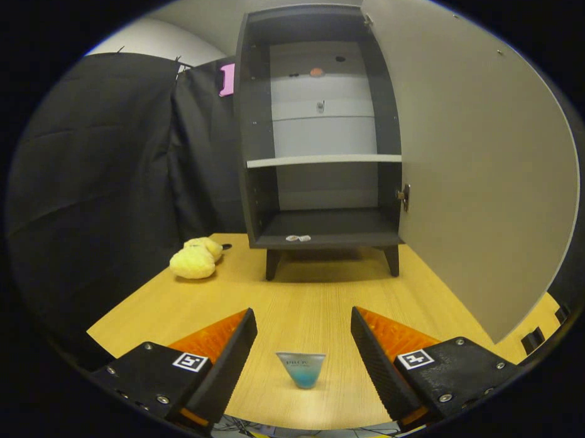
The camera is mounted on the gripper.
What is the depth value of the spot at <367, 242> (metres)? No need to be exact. ~0.38m
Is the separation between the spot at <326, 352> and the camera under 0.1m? no
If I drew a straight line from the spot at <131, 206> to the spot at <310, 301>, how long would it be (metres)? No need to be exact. ~0.92m
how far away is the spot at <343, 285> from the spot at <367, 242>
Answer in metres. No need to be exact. ~0.13m
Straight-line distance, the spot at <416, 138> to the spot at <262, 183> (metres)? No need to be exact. ~0.37m
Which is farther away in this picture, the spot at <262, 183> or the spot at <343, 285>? the spot at <262, 183>
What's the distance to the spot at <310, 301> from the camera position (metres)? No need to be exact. ~0.38m
